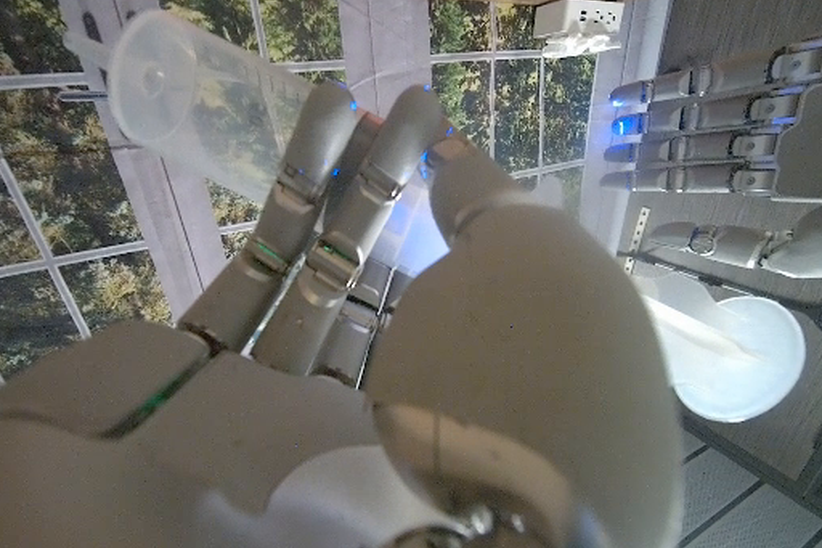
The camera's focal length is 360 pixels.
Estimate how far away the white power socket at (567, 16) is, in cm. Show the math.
Real size ~ 14.6 cm
Endpoints: (534, 18), (621, 14)
Size in the image = sqrt((621 - 534)**2 + (18 - 14)**2) = 87 px
Distance from the camera = focal length * real size / size in the image = 360 * 14.6 / 87 = 60.4 cm
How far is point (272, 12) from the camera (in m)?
0.480
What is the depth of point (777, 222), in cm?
130.0
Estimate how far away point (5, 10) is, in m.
0.389
